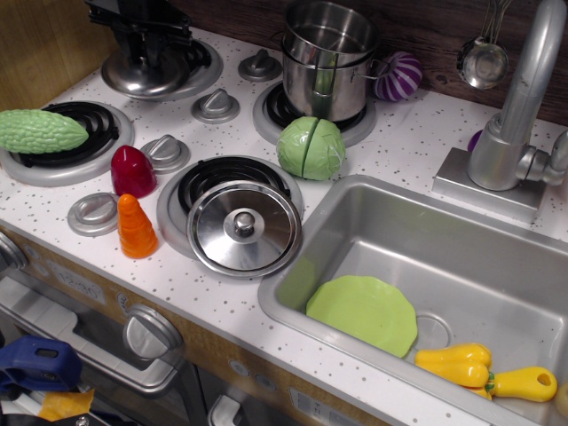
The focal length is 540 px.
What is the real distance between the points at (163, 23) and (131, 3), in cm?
3.3
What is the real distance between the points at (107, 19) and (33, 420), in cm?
39.4
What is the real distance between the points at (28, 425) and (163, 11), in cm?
38.8
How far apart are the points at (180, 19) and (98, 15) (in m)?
0.083
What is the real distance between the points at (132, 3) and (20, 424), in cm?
37.0
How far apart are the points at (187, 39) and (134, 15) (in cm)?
5.3
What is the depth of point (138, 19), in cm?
50.5
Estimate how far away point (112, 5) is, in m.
0.508
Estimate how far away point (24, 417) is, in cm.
26.2
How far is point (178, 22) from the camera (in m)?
0.509
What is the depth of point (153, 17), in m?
0.508
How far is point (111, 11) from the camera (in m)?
0.506
